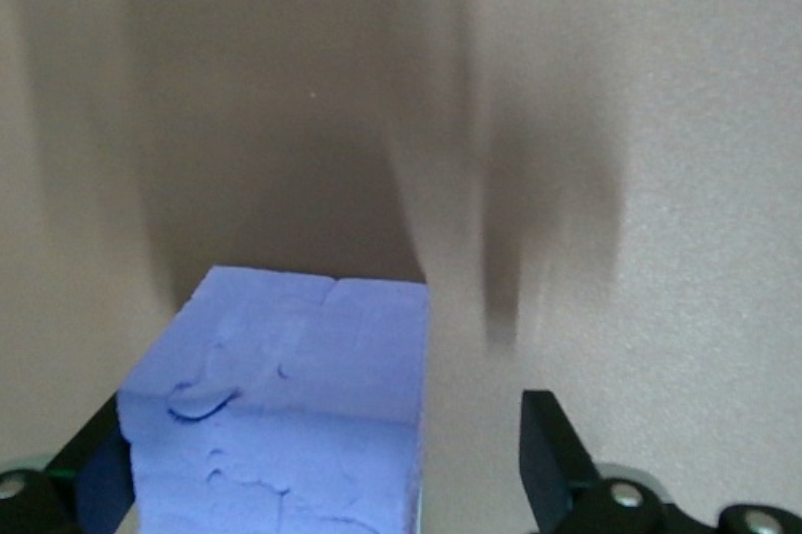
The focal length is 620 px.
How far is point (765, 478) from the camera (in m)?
0.165
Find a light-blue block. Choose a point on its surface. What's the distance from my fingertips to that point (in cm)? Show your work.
Where the fingertips would meet: pixel (339, 421), depth ~ 16.4 cm
Light-blue block: pixel (271, 411), depth ~ 11.9 cm
Ahead = object depth - fingertip depth = 11.9 - 16.4 = -4.5 cm
Right of the fingertips ~ -1.0 cm
Down from the fingertips ~ -1.9 cm
Total distance = sqrt(ahead**2 + right**2 + down**2) = sqrt((-4.5)**2 + (-1.0)**2 + (-1.9)**2) = 5.0 cm
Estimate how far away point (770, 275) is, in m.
0.150
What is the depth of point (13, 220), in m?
0.192
